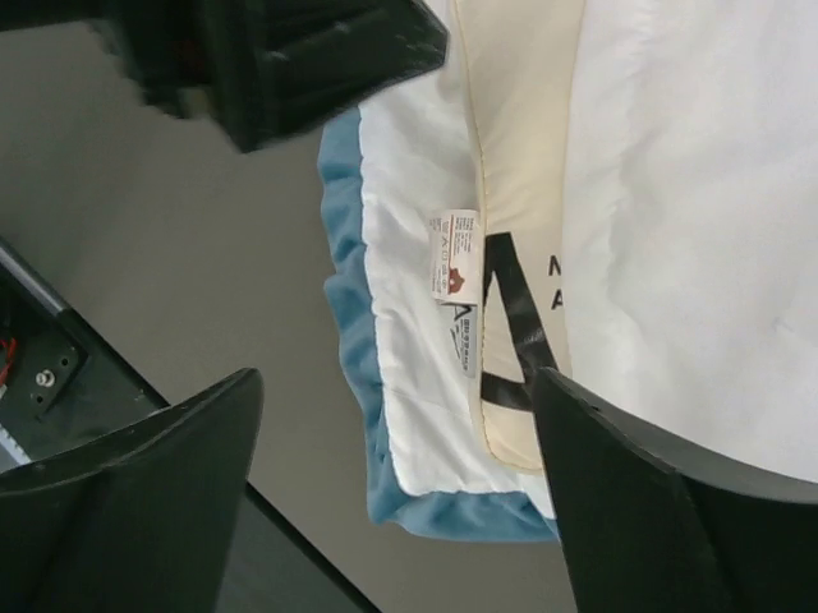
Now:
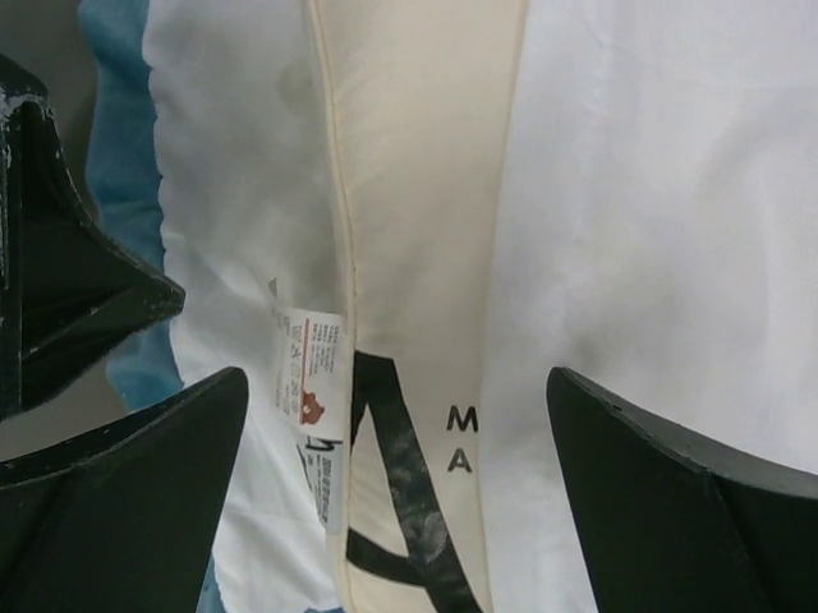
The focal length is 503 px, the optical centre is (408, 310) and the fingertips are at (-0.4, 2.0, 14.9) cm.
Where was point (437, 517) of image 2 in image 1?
[545, 346]
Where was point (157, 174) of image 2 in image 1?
[360, 155]
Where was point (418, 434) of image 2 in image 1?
[529, 285]
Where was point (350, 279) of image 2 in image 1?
[481, 185]
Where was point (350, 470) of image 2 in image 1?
[483, 326]
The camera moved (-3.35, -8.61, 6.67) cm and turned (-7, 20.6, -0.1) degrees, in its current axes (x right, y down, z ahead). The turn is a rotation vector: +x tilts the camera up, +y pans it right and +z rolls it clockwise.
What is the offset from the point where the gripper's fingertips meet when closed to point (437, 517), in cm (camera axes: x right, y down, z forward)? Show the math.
Match in image 1: (545, 346)
Lens distortion: small
Corrected for the turn = (545, 346) rotated by (7, -20.6, 0.1) degrees = (360, 284)
Shift in y = 284 − 517 = -233 px
Pixels from centre = 284 − 310 = -26 px
Depth = (focal length × move down − pixels from centre × move ahead) / shift = (503 × (-8.61) − (-26) × 6.67) / (-233) = (-4330.83 − (-173.42)) / (-233) = -4157.41 / (-233) = 17.8 cm
Right of the camera = (x − centre x) × depth / focal length = (437 − 408) × 17.8 / 503 = 1.0 cm
Down from the camera = (y − centre y) × depth / focal length = (517 − 310) × 17.8 / 503 = 7.3 cm
Offset = (right, down, depth) − fingertips = (1.0, 7.3, 17.8) − (-0.4, 2.0, 14.9) = (1.4, 5.3, 2.9) cm
Between the fingers? no
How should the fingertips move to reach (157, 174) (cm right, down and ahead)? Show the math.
Match in image 1: (360, 155)
Lens distortion: small
Corrected for the turn = (360, 155) rotated by (7, -20.6, 0.1) degrees = (154, 62)
Shift in y = 62 − 174 = -112 px
Pixels from centre = 62 − 310 = -248 px
Depth = (focal length × move down − pixels from centre × move ahead) / shift = (503 × (-8.61) − (-248) × 6.67) / (-112) = (-4330.83 − (-1654.16)) / (-112) = -2676.67 / (-112) = 23.9 cm
Right of the camera ≈ -12.1 cm
Down from the camera ≈ -6.6 cm
Offset = (right, down, depth) − fingertips = (-12.1, -6.6, 23.9) − (-0.4, 2.0, 14.9) = (-11.7, -8.6, 9.0) cm
Between the fingers? no
